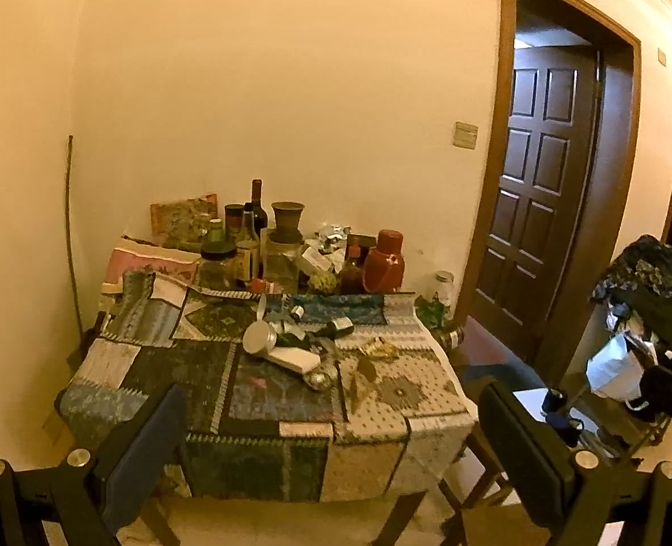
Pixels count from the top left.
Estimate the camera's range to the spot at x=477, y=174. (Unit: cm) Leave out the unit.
115.1
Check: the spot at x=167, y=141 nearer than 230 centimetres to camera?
yep
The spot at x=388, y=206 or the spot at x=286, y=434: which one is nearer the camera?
spot at x=286, y=434
